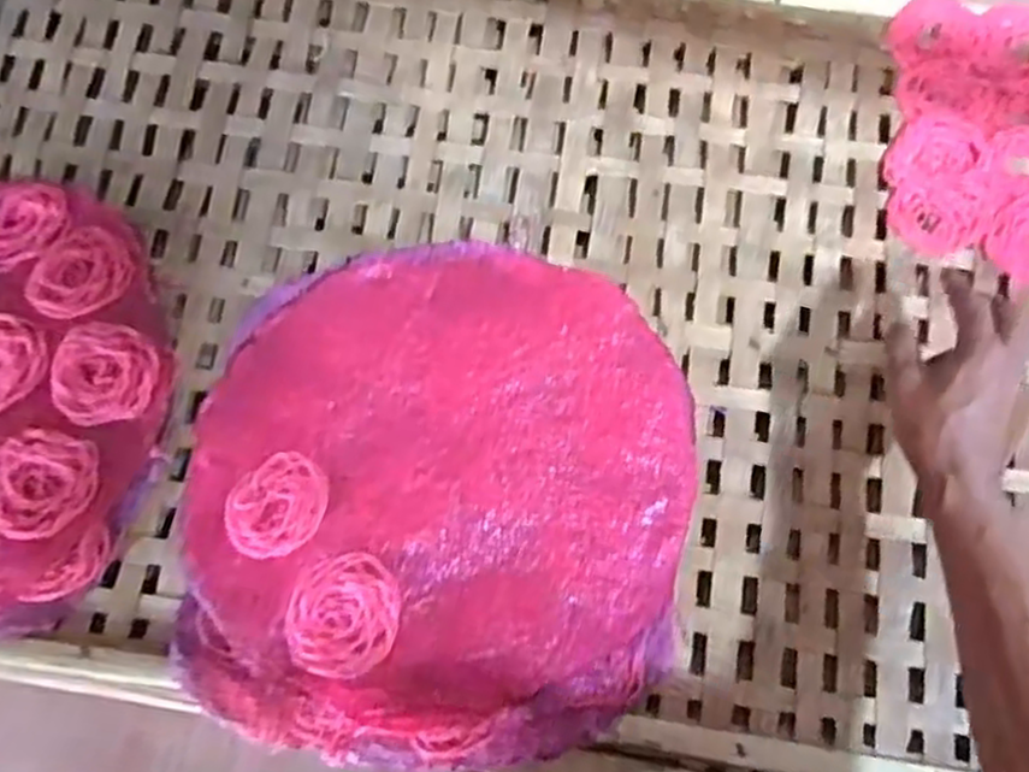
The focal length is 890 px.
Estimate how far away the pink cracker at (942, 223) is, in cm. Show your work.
Edges: (886, 215), (986, 215)
True size ~ 7.9 cm
Size in pixels = 986 - 886 = 100 px
Depth = focal length * true size / size in pixels = 890 * 7.9 / 100 = 70.3 cm
